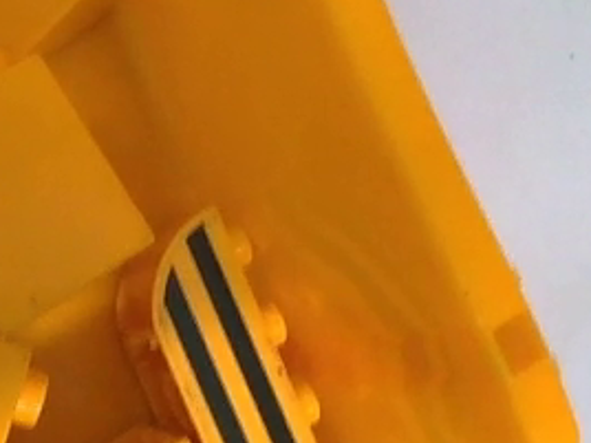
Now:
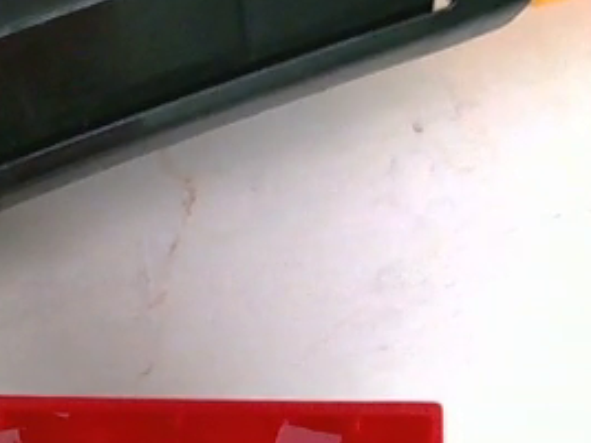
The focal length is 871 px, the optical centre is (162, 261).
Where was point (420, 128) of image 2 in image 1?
out of view
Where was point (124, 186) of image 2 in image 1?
out of view
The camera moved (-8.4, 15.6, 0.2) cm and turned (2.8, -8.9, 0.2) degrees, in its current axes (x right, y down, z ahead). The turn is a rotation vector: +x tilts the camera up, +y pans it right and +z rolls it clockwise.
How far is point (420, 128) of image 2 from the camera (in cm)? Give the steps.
Match in image 1: out of view, so can't triangulate
Depth by eye ≈ 15.7 cm
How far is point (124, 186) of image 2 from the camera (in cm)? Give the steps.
Match in image 1: out of view, so can't triangulate
Depth by eye ≈ 15.0 cm
